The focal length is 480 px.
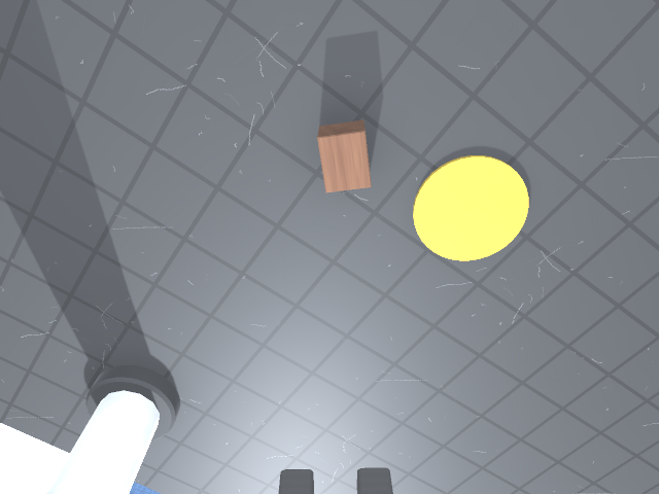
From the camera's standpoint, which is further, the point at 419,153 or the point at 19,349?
the point at 19,349

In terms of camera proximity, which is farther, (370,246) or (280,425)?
(280,425)

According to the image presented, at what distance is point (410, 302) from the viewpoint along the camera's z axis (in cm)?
43.4

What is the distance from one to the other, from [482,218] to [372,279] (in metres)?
0.106

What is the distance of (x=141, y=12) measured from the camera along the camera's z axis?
0.329 metres

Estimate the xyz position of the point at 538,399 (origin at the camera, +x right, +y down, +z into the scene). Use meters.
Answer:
(0.210, 0.154, 0.485)

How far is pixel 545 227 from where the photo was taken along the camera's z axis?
396 millimetres

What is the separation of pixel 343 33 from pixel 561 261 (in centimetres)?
25.9

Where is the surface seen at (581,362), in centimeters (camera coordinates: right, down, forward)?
(24.1, 11.1, 46.1)

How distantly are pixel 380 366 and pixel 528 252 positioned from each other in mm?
176

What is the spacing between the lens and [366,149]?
336mm

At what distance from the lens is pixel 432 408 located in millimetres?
495

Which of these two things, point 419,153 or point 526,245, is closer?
point 419,153

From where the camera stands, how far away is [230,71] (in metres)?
0.346

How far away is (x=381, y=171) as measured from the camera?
0.377 meters

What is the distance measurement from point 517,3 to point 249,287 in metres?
0.301

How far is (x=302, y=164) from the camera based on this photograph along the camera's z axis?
37.7 cm
